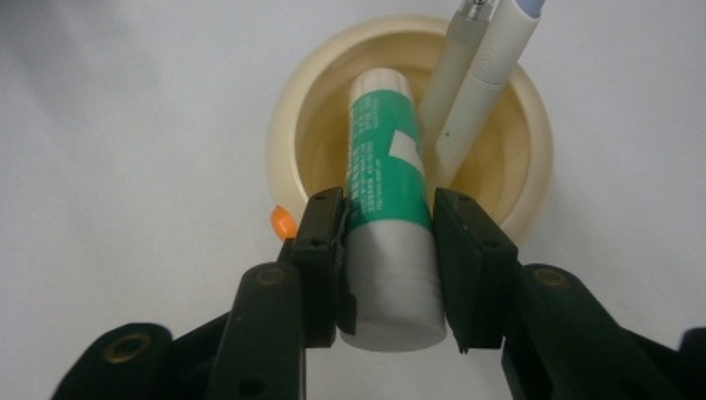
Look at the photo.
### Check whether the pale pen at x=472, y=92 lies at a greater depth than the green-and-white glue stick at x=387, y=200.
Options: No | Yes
Yes

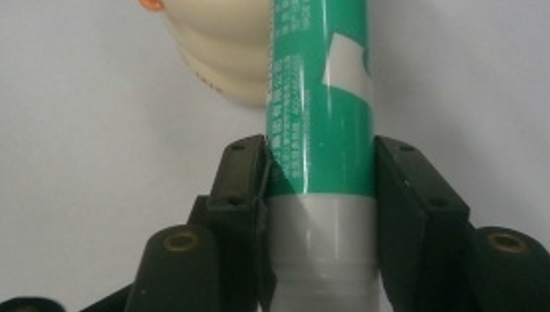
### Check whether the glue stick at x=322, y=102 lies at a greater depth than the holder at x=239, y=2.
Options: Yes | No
No

